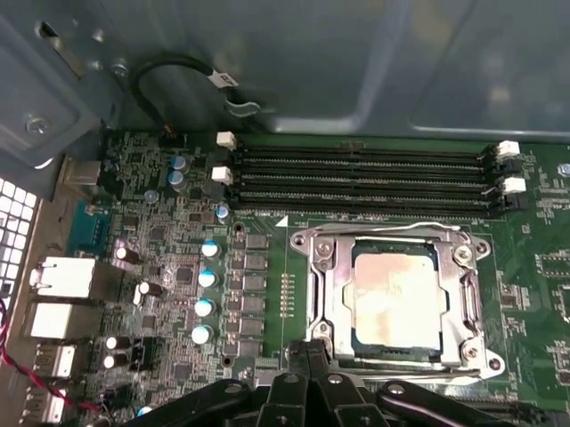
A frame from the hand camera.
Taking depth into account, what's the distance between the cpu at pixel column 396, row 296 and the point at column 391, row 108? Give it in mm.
~94 mm
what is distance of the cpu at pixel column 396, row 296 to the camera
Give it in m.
Depth: 0.167 m.
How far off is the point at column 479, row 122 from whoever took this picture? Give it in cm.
It's 18.7 cm away.
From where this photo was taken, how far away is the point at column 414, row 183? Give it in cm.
I'd say 19.2 cm.
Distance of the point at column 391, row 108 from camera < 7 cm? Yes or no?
No
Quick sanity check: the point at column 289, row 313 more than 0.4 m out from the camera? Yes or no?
No
